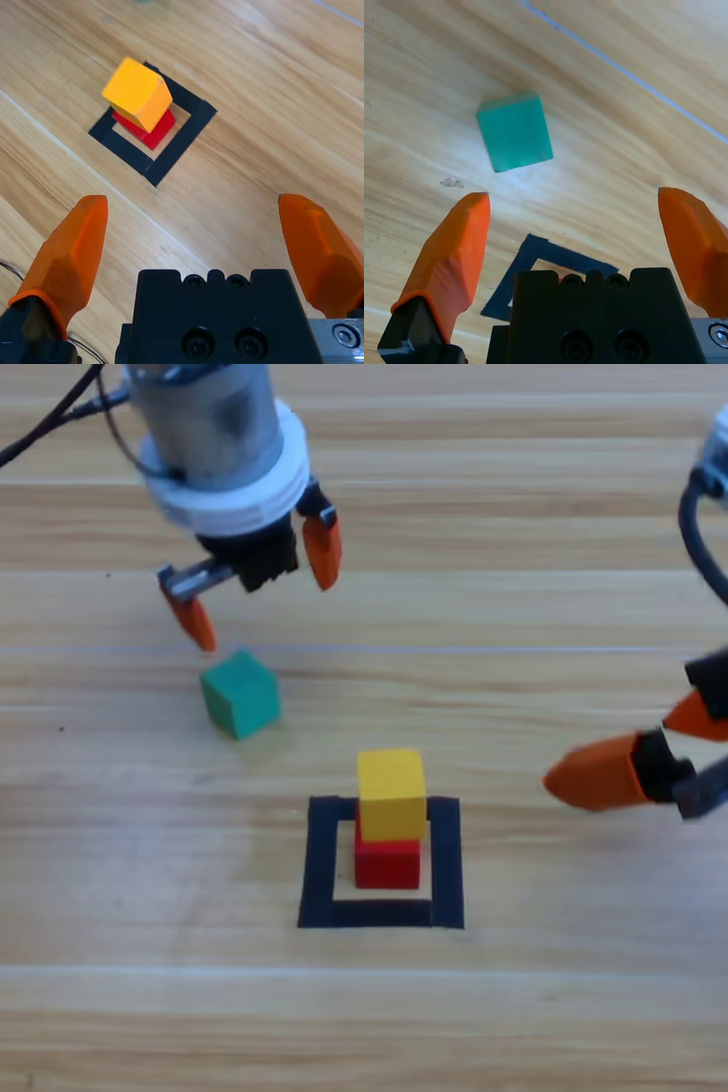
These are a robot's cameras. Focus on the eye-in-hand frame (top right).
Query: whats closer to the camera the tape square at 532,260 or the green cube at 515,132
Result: The green cube.
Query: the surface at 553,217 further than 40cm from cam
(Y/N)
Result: N.
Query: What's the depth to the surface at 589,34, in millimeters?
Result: ~208mm.
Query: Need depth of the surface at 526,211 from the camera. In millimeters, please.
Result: ~256mm.
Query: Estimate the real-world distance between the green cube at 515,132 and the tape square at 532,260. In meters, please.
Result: ~0.137m.
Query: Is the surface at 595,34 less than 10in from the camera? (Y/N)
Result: Y.
